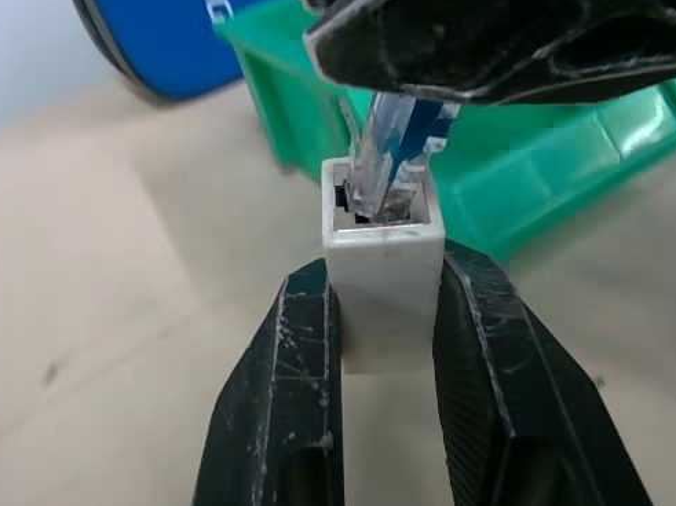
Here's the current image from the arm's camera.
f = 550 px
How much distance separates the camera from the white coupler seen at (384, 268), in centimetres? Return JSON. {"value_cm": 8}
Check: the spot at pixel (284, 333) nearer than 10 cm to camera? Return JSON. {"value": true}
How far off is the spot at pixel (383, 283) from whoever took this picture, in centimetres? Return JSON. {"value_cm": 8}
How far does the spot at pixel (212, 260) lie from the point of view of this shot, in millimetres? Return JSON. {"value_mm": 253}
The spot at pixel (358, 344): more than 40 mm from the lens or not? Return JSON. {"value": true}
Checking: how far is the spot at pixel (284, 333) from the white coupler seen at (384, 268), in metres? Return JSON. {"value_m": 0.02}
